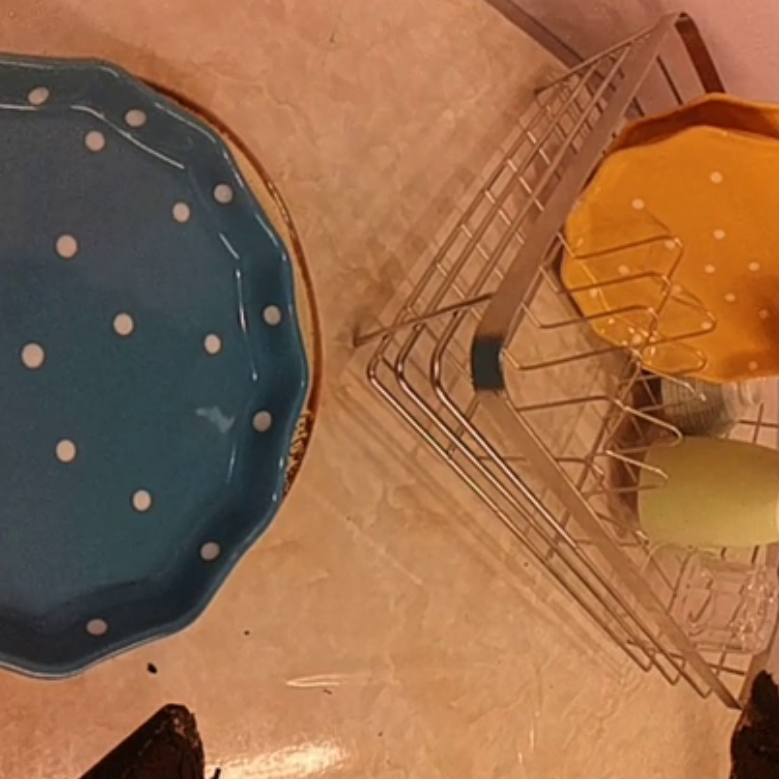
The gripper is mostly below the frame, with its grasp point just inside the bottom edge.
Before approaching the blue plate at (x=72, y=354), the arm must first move 0.13 m left and 0.01 m up.
